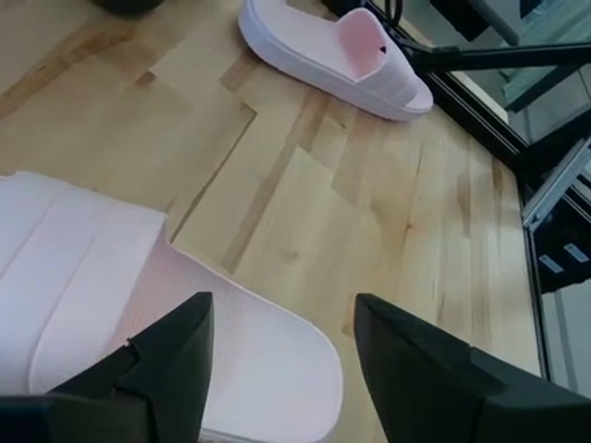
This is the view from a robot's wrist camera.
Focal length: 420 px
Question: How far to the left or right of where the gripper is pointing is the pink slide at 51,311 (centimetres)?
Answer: left 8.2 cm

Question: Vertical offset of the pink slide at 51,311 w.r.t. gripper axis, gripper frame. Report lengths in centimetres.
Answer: down 2.2 cm

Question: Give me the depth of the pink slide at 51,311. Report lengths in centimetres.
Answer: 15.2 cm

